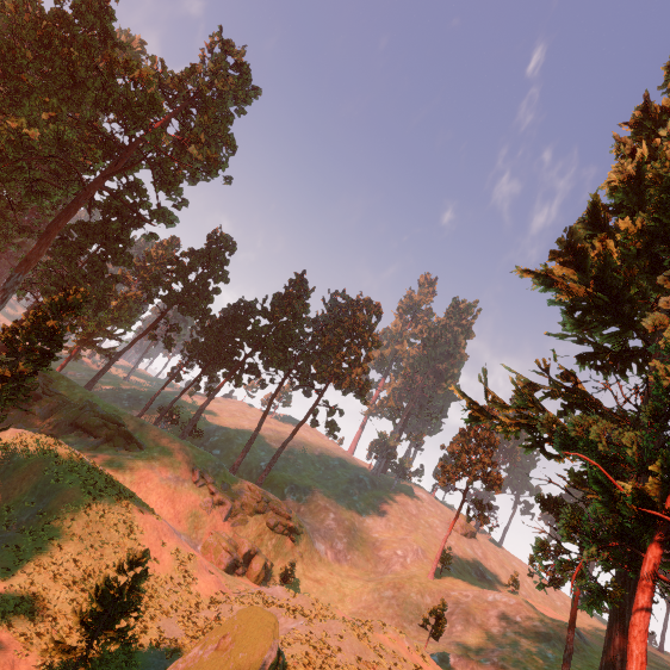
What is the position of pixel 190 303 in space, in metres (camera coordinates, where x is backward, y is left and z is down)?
(-54.86, 21.02, -4.56)

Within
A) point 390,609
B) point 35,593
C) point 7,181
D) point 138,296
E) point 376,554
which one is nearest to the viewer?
point 35,593

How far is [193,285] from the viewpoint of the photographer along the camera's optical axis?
54.7 m

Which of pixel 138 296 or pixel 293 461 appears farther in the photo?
pixel 293 461

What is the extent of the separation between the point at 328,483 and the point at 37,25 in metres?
68.9

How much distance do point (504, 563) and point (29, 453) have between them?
76401 mm

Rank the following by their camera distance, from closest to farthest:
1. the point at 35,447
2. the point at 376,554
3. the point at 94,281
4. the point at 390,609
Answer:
the point at 35,447
the point at 390,609
the point at 94,281
the point at 376,554

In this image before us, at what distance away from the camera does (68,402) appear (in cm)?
4418

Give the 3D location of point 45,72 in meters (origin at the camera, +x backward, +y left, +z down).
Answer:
(-39.83, 30.74, -27.89)

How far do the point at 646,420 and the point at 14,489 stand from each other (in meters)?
40.3

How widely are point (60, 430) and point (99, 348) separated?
25.5 m

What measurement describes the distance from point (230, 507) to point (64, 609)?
22.8 metres

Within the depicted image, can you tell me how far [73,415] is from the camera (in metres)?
42.1

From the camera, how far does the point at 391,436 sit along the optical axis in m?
80.2

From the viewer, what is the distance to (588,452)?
19561 millimetres

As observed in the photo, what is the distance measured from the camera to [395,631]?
94.0 feet

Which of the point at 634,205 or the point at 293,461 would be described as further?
the point at 293,461

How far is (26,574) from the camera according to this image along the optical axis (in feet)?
73.9

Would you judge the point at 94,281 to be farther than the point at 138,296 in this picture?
No

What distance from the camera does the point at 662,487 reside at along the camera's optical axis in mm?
17185

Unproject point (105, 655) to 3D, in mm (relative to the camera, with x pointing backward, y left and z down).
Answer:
(-19600, 11820, 16458)

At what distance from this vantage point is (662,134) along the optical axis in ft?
76.4

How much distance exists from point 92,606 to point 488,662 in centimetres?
3304
